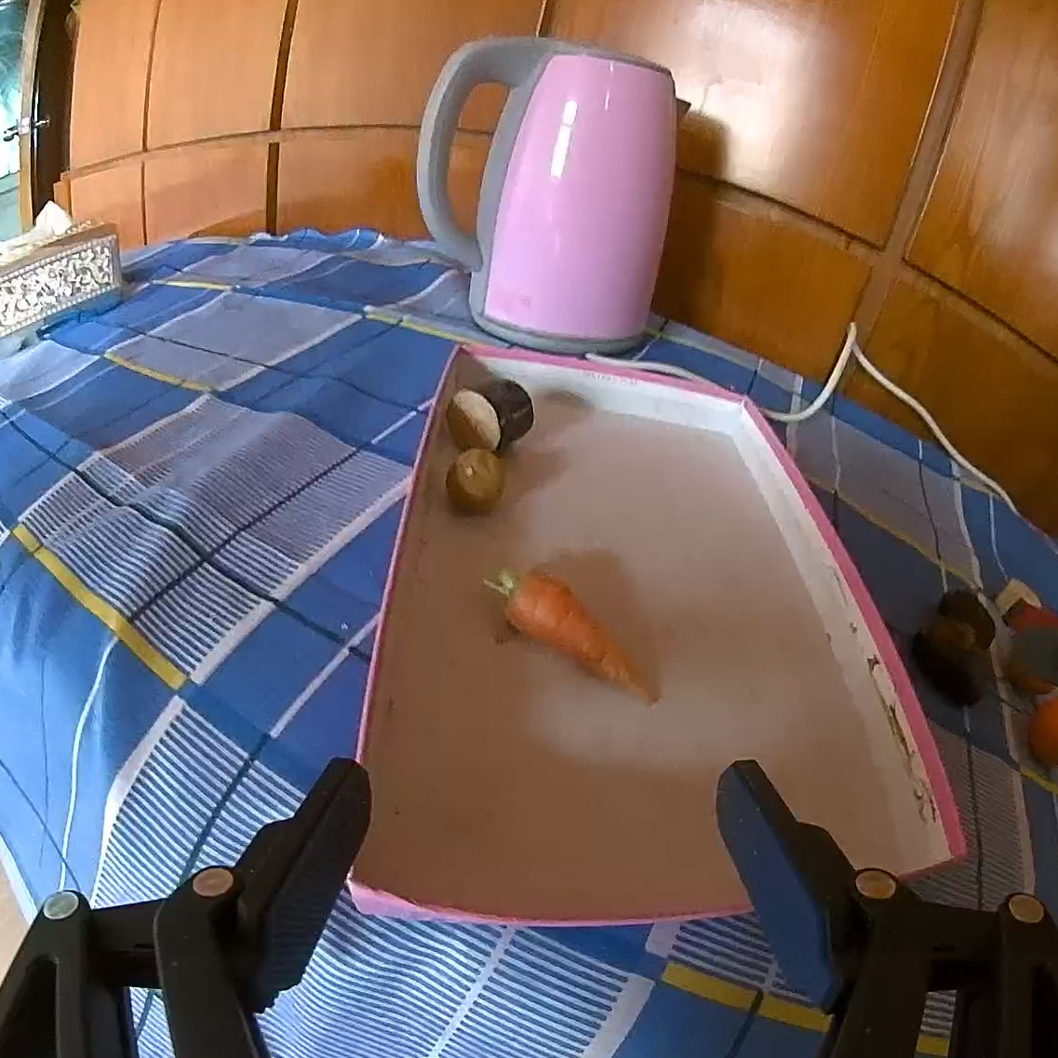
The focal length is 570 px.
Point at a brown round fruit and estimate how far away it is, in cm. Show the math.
Position in the image: (476, 476)
Endpoints: (475, 448), (475, 515)
Apparent size = 515 − 448 = 67 px
Actual size ≈ 3.0 cm
Distance = focal length × actual size / apparent size = 570 × 3.0 / 67 = 25.5 cm
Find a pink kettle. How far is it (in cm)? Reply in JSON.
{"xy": [580, 170], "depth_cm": 30.3}
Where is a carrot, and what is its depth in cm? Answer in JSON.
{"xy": [543, 607], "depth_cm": 19.8}
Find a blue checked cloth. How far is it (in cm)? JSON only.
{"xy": [145, 519], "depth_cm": 21.3}
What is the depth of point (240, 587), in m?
0.201
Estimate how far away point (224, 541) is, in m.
0.215
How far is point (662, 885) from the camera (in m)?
0.155
